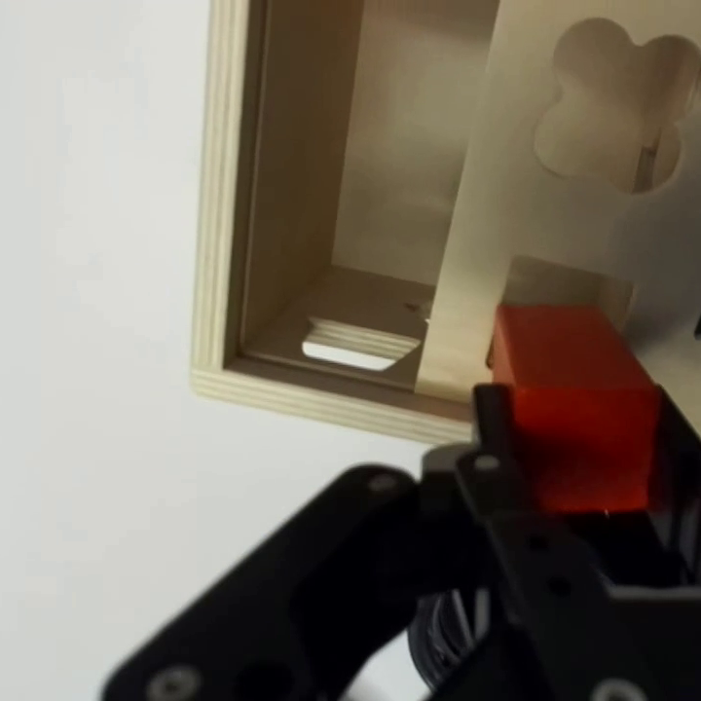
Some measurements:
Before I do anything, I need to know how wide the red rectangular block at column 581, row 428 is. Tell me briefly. Best guess: 3.1 centimetres.
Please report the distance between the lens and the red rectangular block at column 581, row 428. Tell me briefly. Estimated at 15.0 centimetres.
